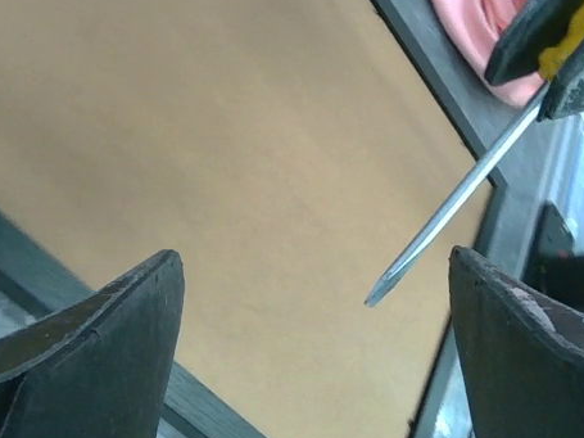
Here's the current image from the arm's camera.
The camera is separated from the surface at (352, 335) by 35.6 cm.
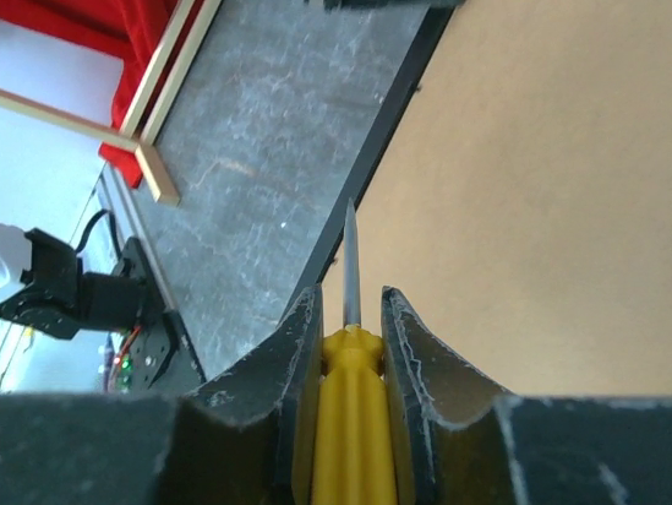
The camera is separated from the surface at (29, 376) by 86.5 cm.
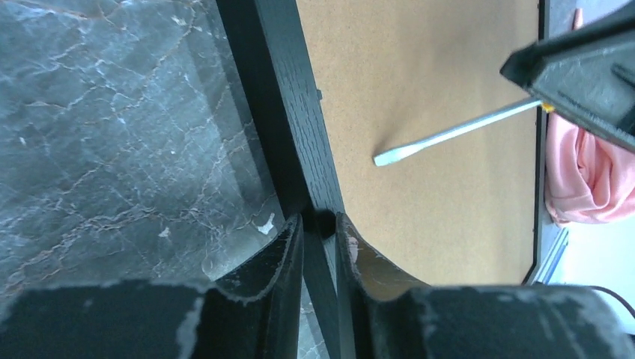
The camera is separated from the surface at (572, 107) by 15.3 cm.
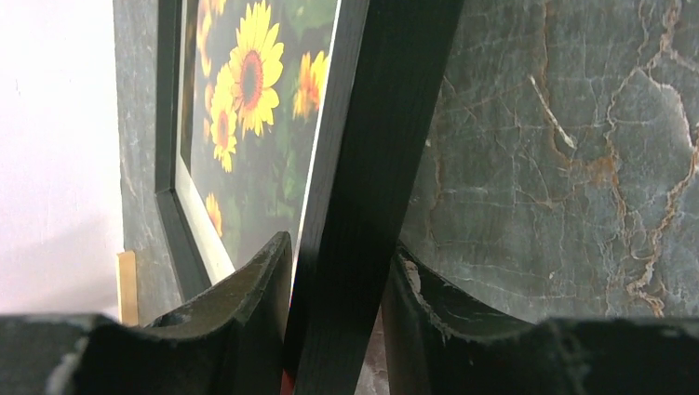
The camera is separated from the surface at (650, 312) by 14.8 cm.
